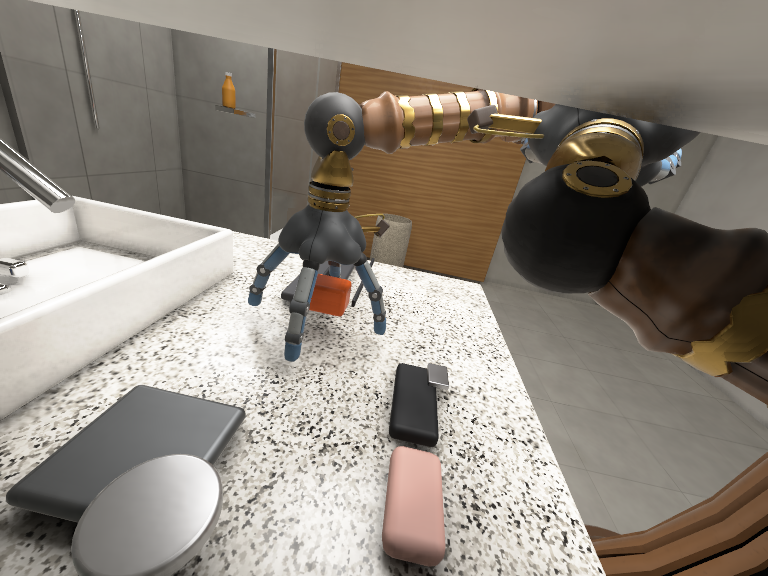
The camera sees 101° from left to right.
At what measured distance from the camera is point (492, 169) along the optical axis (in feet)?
10.00

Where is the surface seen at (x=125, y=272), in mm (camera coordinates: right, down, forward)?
(-346, -21, 421)

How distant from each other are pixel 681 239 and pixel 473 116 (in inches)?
8.69

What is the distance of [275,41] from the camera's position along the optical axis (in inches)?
7.63

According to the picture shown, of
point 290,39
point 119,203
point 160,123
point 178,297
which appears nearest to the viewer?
point 290,39

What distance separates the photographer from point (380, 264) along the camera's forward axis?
0.91 m

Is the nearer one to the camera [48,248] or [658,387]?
[48,248]

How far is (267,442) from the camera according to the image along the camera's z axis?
345 mm

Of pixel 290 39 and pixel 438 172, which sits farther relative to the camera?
pixel 438 172

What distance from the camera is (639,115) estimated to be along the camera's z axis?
0.637 feet

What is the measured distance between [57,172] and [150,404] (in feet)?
8.33

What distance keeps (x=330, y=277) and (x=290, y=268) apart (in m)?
0.28

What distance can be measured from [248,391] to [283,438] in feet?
0.29

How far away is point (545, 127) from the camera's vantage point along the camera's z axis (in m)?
0.28

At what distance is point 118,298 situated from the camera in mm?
413

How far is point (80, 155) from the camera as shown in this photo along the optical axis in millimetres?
2054

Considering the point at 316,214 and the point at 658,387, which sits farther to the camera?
the point at 658,387

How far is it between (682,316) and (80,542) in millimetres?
357

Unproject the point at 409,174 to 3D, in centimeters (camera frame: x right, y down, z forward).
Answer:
(25.5, -113.7, 315.1)

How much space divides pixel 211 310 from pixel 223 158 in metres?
2.87

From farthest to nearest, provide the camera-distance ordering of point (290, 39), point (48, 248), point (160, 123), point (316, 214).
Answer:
point (160, 123) > point (48, 248) > point (316, 214) > point (290, 39)

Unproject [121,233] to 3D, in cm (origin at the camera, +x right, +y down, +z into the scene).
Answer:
(-55.9, -11.6, 67.0)

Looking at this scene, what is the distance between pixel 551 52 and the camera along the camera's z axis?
124mm
